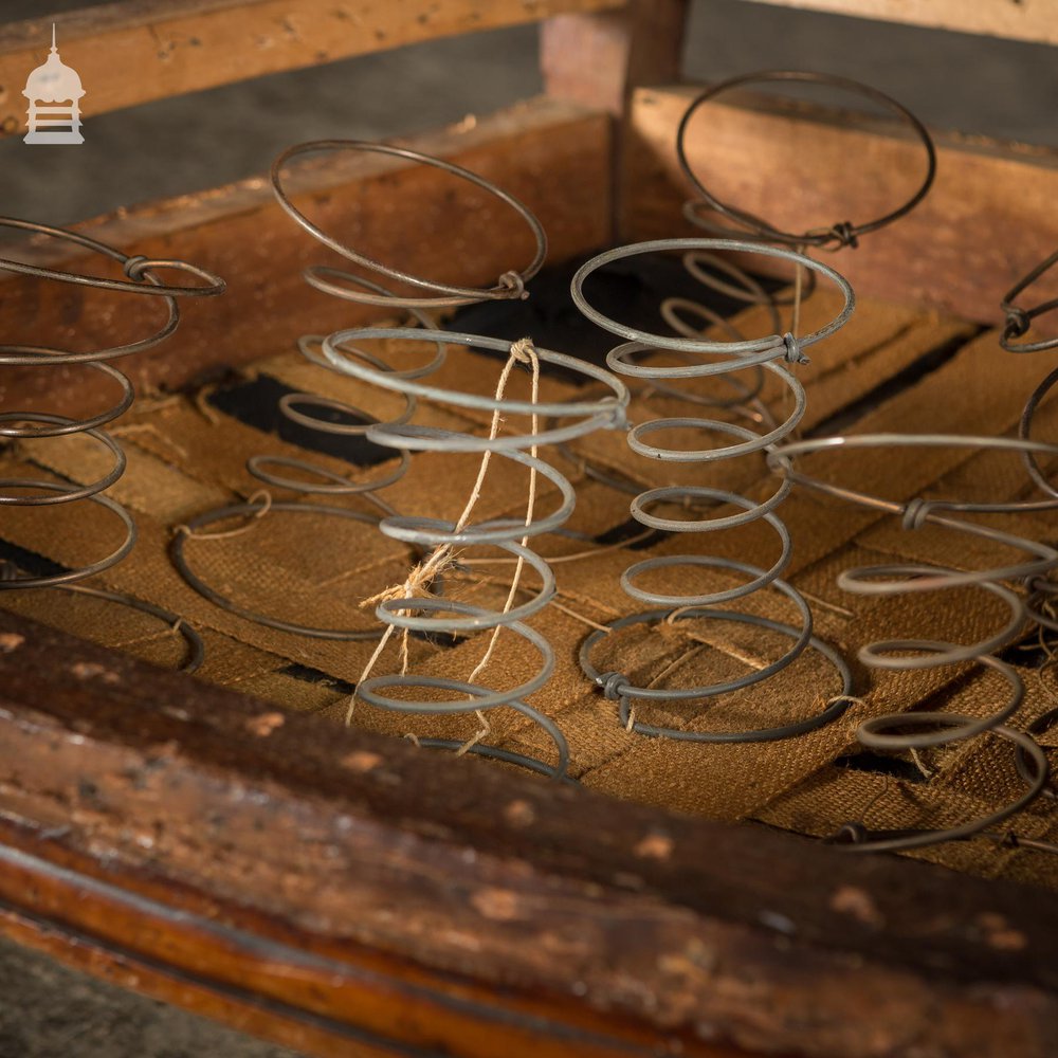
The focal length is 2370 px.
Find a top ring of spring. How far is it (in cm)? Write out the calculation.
Location: (434, 288)
Opposite edges: (273, 188), (529, 279)
Size in pixels = sqrt((529 - 273)^2 + (279 - 188)^2) = 272 px
Real size: about 10.8 cm
Distance from the camera = focal length * real size / size in pixels = 2370 * 10.8 / 272 = 94.1 cm
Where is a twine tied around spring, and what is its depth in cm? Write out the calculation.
Location: (447, 550)
Opposite edges: (348, 722), (535, 350)
Size in pixels = sqrt((535 - 348)^2 + (722 - 350)^2) = 416 px
Real size: about 15.4 cm
Distance from the camera = focal length * real size / size in pixels = 2370 * 15.4 / 416 = 87.7 cm
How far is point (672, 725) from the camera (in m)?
0.92
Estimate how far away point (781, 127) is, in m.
1.33
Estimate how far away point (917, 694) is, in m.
0.94
